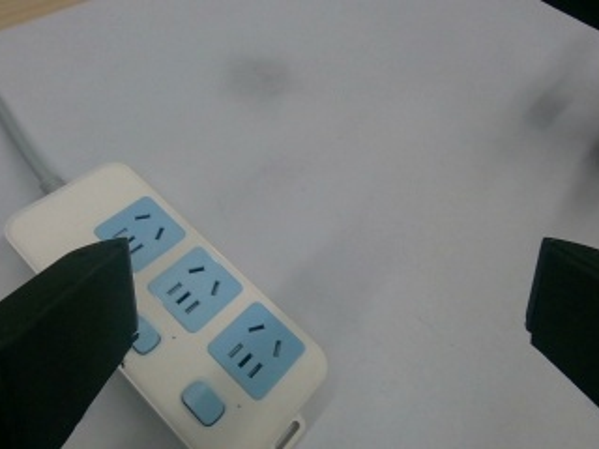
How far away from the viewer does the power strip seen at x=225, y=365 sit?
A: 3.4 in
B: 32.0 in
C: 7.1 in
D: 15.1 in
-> C
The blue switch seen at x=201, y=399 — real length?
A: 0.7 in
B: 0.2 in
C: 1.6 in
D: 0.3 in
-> A
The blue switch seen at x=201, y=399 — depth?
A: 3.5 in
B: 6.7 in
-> B
